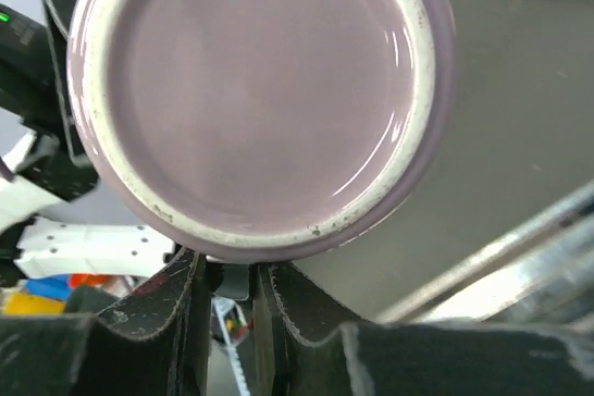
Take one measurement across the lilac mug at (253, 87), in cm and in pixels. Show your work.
True size: about 7.8 cm
Endpoints: (69, 87), (453, 87)
Size in pixels = 453 - 69 = 384 px
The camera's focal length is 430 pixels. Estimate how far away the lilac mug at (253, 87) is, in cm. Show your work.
Distance from the camera = focal length * true size / size in pixels = 430 * 7.8 / 384 = 8.7 cm
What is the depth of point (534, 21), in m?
0.478
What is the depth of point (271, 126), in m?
0.091
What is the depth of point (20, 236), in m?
0.514
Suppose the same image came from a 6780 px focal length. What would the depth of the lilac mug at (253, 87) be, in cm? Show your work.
Distance from the camera = focal length * true size / size in pixels = 6780 * 7.8 / 384 = 137.7 cm
